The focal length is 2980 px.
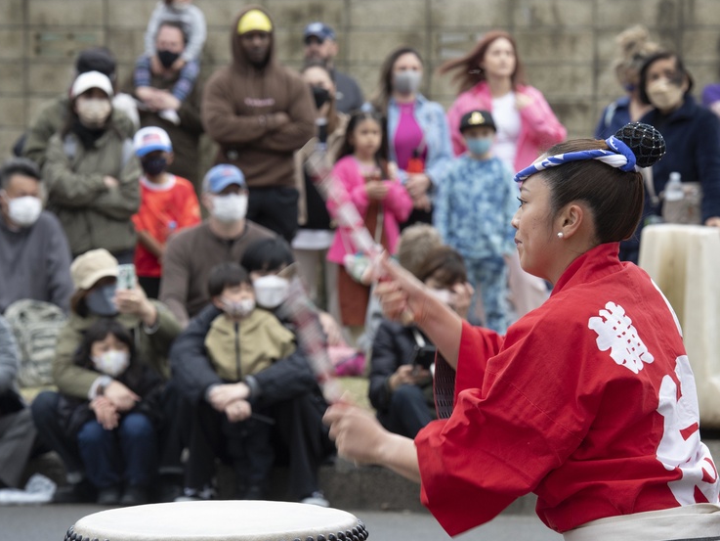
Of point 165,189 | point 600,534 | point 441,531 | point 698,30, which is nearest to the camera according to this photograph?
point 600,534

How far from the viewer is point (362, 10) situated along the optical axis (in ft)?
82.4

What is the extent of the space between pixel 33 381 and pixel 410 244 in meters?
2.45

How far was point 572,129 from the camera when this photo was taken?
25129mm

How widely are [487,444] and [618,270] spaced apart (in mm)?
551

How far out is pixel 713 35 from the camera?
82.4 ft

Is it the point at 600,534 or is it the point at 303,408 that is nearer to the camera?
the point at 600,534

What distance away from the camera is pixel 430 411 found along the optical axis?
14518 millimetres

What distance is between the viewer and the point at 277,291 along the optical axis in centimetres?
1494

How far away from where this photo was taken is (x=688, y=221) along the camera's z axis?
16.8 meters

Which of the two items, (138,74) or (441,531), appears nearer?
(441,531)

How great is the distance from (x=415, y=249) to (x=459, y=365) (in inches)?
374

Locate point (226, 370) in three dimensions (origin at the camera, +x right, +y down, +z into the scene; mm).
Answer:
(-662, 493, 14708)

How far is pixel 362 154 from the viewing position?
18960 millimetres

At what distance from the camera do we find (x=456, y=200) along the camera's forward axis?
1784 cm

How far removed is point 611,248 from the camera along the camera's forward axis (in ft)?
20.7

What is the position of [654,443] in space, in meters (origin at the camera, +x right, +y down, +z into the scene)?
(0.59, 0.35, 5.99)

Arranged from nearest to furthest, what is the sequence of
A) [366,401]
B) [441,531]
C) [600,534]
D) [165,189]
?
1. [600,534]
2. [441,531]
3. [366,401]
4. [165,189]

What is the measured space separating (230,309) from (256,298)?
33 centimetres

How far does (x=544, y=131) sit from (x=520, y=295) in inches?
47.5

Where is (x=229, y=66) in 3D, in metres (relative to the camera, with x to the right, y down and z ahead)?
(-0.84, -1.32, 19.17)

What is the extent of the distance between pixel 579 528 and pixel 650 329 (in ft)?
1.44

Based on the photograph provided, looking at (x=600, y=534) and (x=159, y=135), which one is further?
(x=159, y=135)
